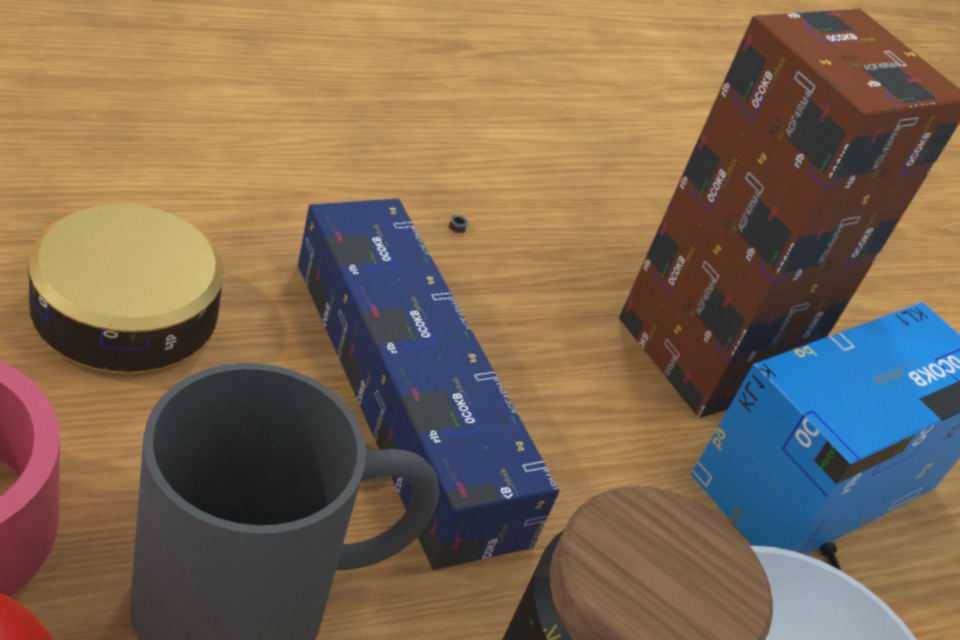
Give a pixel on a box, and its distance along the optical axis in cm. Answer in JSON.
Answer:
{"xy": [786, 197], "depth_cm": 52.0}

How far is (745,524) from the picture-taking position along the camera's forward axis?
54.5 centimetres

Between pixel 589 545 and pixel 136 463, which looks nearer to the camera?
pixel 589 545

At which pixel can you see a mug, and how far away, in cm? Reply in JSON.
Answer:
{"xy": [256, 475], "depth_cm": 45.9}

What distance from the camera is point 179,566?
0.39m

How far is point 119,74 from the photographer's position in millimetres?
693

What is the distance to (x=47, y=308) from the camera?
510mm

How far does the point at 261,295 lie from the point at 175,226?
57mm

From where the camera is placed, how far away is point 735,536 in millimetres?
359

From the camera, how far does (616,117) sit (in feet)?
2.61

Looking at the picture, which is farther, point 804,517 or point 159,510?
point 804,517

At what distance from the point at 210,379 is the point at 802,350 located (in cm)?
26.8

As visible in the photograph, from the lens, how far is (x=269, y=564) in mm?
382

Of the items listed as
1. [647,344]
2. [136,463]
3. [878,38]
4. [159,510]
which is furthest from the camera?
[647,344]

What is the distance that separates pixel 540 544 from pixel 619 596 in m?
0.19

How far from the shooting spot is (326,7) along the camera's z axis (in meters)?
0.81

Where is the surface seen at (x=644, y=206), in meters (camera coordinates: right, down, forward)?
(0.102, -0.070, 0.727)

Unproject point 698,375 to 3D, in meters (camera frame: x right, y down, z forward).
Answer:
(0.110, 0.028, 0.593)

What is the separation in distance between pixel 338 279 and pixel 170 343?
8.3cm
